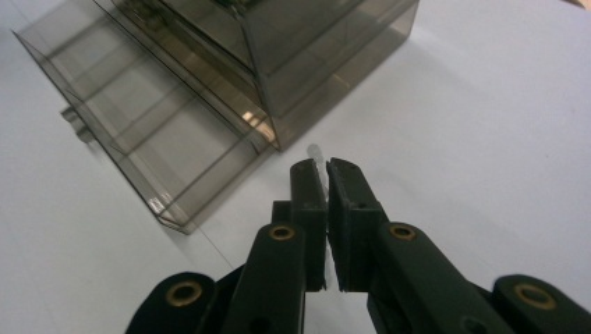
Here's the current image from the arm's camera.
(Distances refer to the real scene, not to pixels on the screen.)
**Question:** Please estimate how far the point at (208, 59) lies from the point at (258, 220).
**Answer:** 101 millimetres.

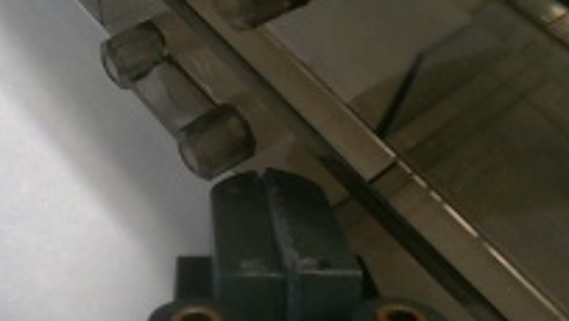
**Question:** Please estimate how far the point at (112, 20) lies from the point at (405, 121).
**Answer:** 80 millimetres.

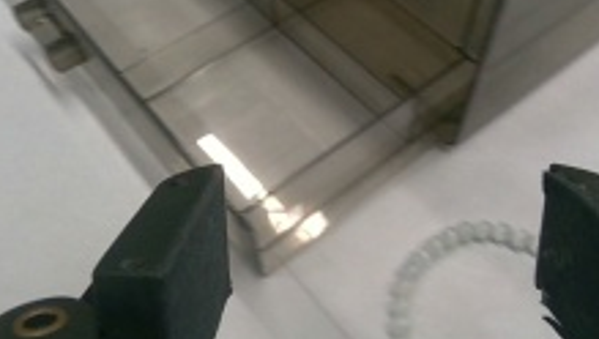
**Question:** Please estimate how far the point at (277, 20) lies from the point at (335, 236).
**Answer:** 97 millimetres.

